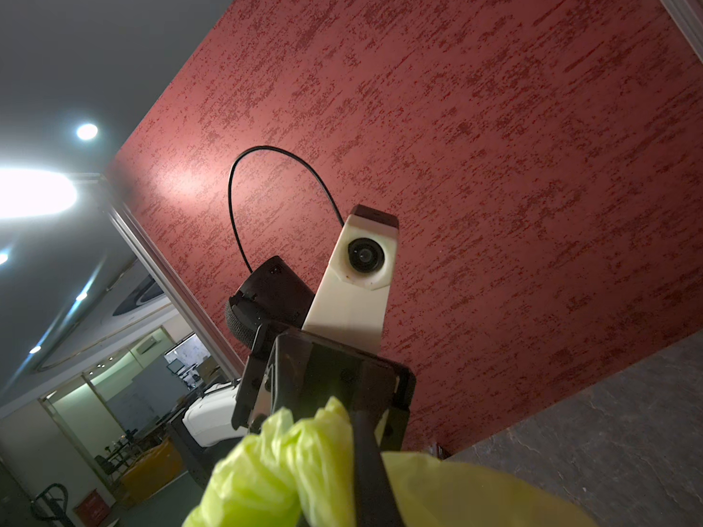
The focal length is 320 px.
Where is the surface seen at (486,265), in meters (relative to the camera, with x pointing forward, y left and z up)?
(0.617, -0.255, -0.003)

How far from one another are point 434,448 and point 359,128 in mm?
643

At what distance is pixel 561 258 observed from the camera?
591 millimetres

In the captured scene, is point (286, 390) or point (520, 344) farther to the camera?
point (520, 344)

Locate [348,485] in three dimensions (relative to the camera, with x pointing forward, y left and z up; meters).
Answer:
(0.070, 0.001, -0.044)

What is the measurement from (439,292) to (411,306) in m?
0.06

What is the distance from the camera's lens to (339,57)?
22.82 inches

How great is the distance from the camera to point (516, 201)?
22.92 inches

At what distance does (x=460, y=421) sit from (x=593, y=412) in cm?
24.3

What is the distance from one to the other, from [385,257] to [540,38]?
0.56 m

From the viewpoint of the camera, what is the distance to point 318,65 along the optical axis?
1.934 feet

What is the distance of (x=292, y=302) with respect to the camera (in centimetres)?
26.9

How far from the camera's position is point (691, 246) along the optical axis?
550 millimetres

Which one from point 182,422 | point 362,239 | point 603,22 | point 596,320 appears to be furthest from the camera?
point 596,320

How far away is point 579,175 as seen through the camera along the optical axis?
1.821 feet

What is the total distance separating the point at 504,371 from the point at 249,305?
1.896 ft

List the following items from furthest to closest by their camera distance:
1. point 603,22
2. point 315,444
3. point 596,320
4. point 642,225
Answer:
1. point 596,320
2. point 642,225
3. point 603,22
4. point 315,444

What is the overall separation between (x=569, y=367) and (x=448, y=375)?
22.2 centimetres

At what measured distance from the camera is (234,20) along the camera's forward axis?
1.968ft

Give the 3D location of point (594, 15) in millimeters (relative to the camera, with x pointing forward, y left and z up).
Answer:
(500, -380, 362)

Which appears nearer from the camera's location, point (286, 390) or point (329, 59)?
point (286, 390)

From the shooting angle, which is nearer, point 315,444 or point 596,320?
point 315,444

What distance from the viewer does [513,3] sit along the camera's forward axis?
20.23 inches
